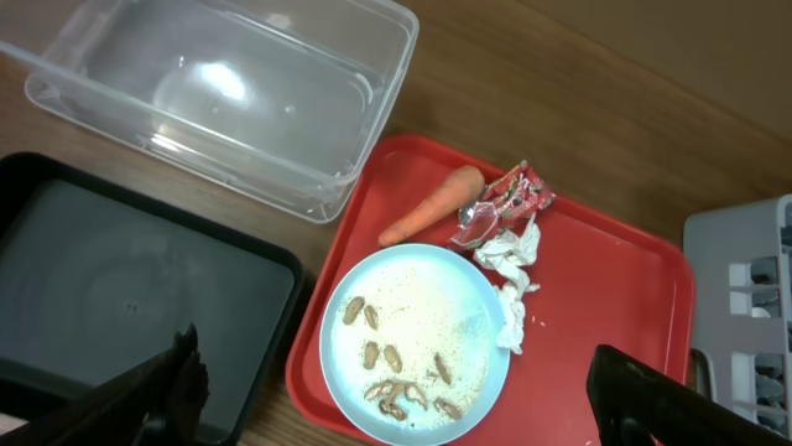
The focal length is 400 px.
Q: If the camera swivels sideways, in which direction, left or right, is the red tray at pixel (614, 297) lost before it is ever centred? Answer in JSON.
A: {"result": "left"}
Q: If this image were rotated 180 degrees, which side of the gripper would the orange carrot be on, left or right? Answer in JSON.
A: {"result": "left"}
